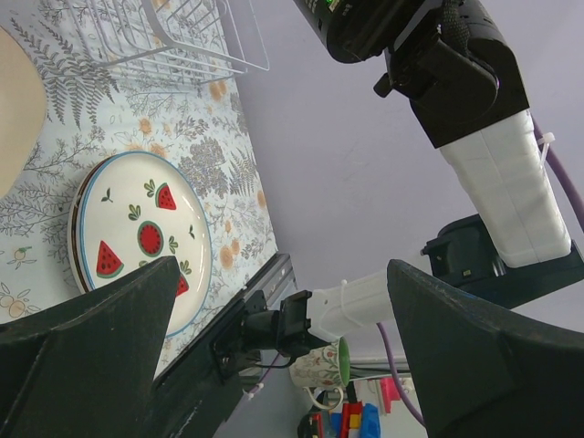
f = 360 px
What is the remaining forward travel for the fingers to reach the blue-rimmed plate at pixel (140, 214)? 17.5 centimeters.
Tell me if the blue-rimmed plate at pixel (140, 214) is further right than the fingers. No.
